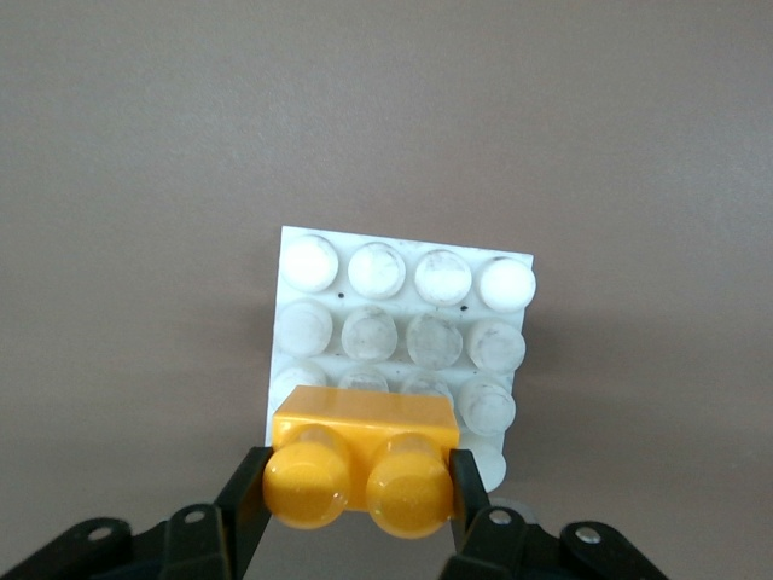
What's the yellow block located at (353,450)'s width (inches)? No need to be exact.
2 inches
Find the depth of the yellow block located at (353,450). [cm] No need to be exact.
15 centimetres
